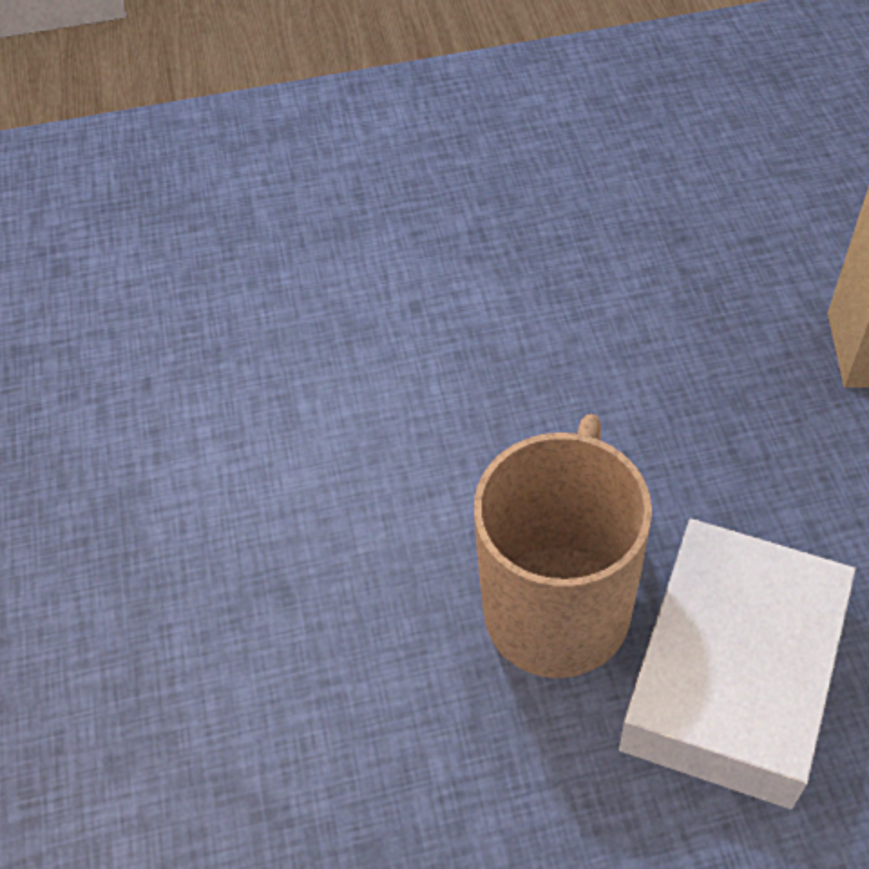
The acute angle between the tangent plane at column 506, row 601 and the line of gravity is 1 deg.
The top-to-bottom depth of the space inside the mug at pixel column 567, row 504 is 11.2 cm.
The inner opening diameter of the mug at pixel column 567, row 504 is 8.0 cm.
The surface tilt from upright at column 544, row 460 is 0 deg.
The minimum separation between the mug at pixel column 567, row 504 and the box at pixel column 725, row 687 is 1.5 cm.
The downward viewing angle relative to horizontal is 56 deg.
